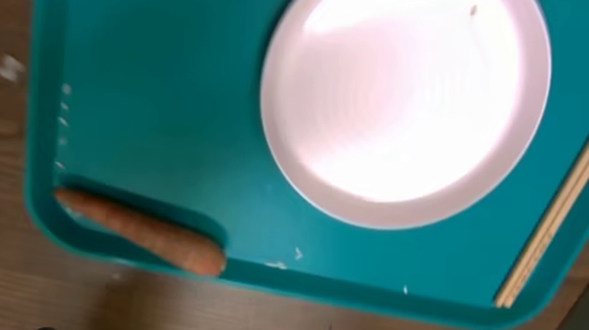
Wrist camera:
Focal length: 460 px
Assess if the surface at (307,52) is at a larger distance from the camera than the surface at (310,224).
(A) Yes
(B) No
B
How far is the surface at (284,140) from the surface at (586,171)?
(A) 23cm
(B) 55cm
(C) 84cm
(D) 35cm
A
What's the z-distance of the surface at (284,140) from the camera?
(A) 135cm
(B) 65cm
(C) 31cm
C
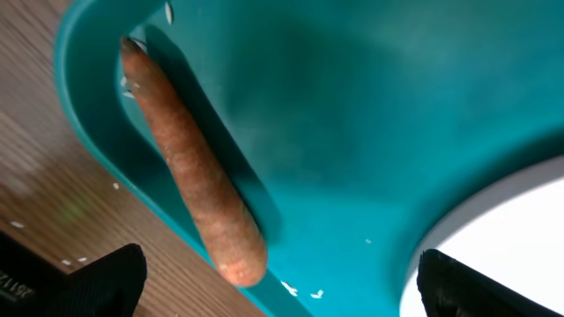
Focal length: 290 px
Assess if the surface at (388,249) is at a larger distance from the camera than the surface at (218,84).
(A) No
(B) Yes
B
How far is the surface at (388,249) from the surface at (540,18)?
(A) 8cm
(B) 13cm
B
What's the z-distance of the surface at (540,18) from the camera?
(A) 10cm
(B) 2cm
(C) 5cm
A
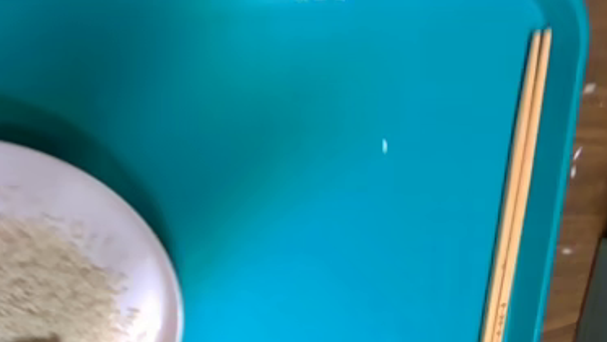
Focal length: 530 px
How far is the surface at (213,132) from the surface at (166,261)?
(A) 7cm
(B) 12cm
A
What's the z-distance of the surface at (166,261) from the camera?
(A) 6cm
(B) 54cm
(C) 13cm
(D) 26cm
D
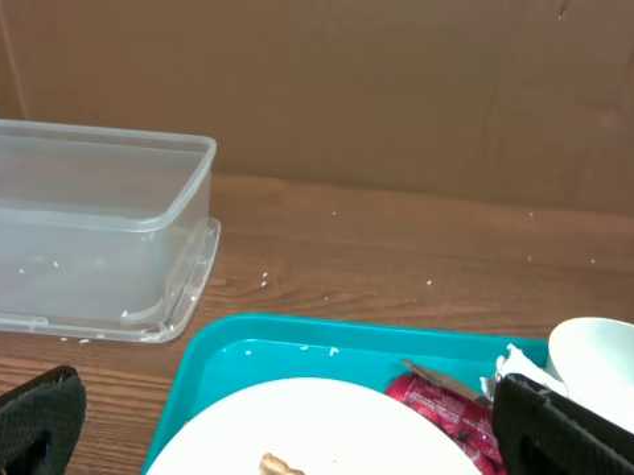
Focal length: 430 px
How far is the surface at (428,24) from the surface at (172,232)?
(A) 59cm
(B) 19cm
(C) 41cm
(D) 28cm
C
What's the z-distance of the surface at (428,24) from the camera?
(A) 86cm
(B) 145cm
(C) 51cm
C
